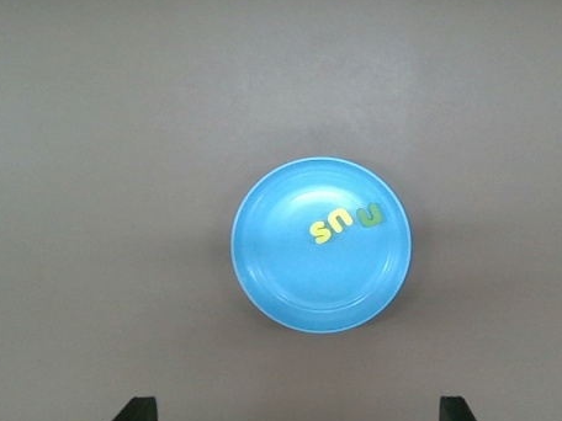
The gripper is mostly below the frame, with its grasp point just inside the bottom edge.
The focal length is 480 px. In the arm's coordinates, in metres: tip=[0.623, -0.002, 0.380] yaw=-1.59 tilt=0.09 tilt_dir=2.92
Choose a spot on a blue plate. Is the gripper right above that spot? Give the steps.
Blue plate: pixel (322, 234)
Spot straight below the gripper: (327, 223)
Offset right in the image ≈ -0.006 m
Offset up in the image ≈ -0.011 m
Image right, in the arm's axes = (cos(yaw), sin(yaw)) = (cos(-1.59), sin(-1.59)) = (-0.019, -1.000)
Image up, in the arm's axes = (-sin(yaw), cos(yaw)) = (1.000, -0.019)
Move = offset right * image right + offset up * image up = -0.006 * (-0.019, -1.000) + (-0.011) * (1.000, -0.019) = (-0.011, 0.006) m
New position = tip + move = (0.623, -0.002) + (-0.011, 0.006) = (0.612, 0.004) m
Distance to move = sqrt((-0.011)^2 + 0.006^2) = 0.013 m
Lined up (within 0.02 m)? 0.013 < 0.02, so yes
